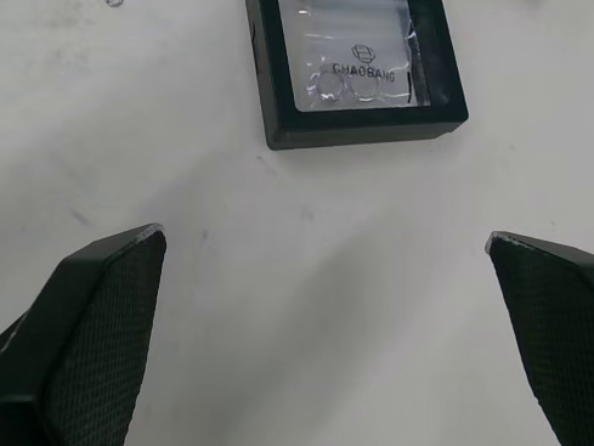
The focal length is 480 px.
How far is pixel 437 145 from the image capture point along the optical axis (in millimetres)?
178

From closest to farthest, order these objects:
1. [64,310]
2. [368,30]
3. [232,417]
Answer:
[64,310] → [232,417] → [368,30]

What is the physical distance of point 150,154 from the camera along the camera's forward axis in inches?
5.82

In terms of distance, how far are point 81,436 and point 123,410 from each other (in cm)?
1.4

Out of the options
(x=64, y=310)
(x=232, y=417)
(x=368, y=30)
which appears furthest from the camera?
(x=368, y=30)

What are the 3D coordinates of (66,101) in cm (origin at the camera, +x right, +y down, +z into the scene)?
(-7.1, -3.7, 14.3)

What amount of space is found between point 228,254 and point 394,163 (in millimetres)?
68

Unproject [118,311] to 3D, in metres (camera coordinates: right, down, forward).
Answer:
(-0.028, 0.014, 0.075)

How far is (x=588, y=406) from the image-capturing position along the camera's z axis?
7.2 cm

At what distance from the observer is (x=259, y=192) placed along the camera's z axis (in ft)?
0.511

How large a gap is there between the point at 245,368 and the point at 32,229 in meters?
0.075

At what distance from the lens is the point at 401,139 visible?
0.560 feet

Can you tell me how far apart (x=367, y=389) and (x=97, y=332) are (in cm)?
10.6

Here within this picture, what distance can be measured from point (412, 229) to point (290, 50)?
0.076 m

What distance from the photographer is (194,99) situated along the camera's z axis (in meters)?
0.155

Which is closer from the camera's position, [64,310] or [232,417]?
[64,310]

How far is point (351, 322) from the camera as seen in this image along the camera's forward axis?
15.6cm

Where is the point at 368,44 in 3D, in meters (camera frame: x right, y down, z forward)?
(0.027, -0.067, 0.177)

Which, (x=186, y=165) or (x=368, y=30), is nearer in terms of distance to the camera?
(x=186, y=165)

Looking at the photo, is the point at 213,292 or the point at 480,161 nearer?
the point at 213,292

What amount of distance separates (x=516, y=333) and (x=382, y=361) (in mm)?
67

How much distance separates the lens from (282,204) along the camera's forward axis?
157 millimetres

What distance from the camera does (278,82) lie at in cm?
14.7
